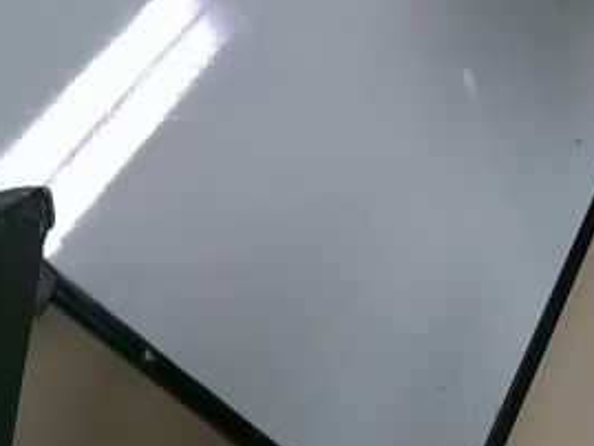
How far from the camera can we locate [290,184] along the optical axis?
0.699 feet

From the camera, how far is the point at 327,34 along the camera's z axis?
233 millimetres

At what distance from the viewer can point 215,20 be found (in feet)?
0.720

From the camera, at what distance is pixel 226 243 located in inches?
7.91

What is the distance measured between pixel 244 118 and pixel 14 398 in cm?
13.1

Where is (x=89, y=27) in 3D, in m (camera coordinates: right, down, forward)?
(-0.050, -0.047, 0.204)

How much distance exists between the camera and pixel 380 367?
0.207 m

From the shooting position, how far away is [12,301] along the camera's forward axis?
0.091 meters

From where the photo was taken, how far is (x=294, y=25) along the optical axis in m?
0.230

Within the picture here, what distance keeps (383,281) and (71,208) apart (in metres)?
0.076

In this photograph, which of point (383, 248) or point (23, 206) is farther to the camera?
point (383, 248)

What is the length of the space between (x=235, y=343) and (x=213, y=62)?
0.230 feet

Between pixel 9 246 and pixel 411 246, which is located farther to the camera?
pixel 411 246

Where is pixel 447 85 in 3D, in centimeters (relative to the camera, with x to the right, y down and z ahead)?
(4.2, -3.9, 24.4)

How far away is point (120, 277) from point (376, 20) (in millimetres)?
106

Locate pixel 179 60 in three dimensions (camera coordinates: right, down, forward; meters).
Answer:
(-0.029, -0.040, 0.212)

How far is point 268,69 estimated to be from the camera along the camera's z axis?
0.222 metres

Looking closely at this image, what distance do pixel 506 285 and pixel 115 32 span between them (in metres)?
0.117

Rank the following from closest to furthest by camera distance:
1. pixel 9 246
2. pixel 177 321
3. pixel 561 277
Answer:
pixel 9 246 < pixel 177 321 < pixel 561 277

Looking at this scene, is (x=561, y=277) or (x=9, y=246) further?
(x=561, y=277)

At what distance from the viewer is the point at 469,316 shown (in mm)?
220

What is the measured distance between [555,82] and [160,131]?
0.125 meters

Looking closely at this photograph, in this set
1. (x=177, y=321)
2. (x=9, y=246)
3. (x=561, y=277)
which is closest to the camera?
(x=9, y=246)
